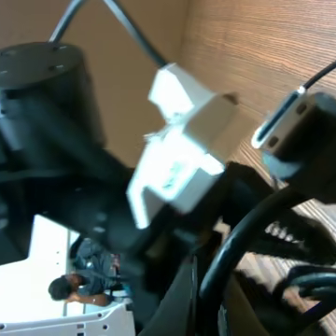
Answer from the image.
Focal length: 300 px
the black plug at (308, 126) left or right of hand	right
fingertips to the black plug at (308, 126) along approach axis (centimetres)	2.5
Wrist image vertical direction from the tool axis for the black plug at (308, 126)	up
